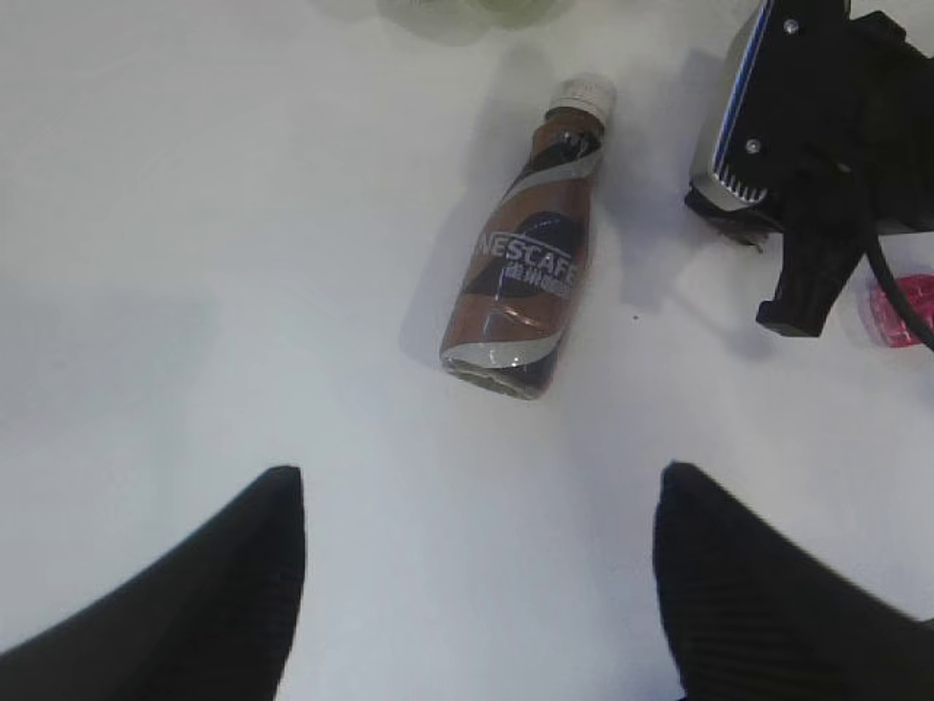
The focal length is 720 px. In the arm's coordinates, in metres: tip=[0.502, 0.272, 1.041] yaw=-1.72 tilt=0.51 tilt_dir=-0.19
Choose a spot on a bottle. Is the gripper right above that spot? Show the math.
Bottle: pixel (523, 278)
Going straight down, the gripper lands at: (460, 456)
Gap right in the picture ~ 0.028 m
Gap up in the picture ~ 0.085 m
Picture right, in the arm's axes = (cos(yaw), sin(yaw)) = (cos(-1.72), sin(-1.72)) = (-0.149, -0.989)
Picture up, in the arm's axes = (-sin(yaw), cos(yaw)) = (0.989, -0.149)
Move = gap right * picture right + gap up * picture up = 0.028 * (-0.149, -0.989) + 0.085 * (0.989, -0.149) = (0.080, -0.040) m
Target = tip + move = (0.502, 0.272) + (0.080, -0.040) = (0.582, 0.232) m
Length of the move = sqrt(0.080**2 + (-0.040)**2) = 0.089 m
Lined up (within 0.02 m)? 0.089 >= 0.02, so no
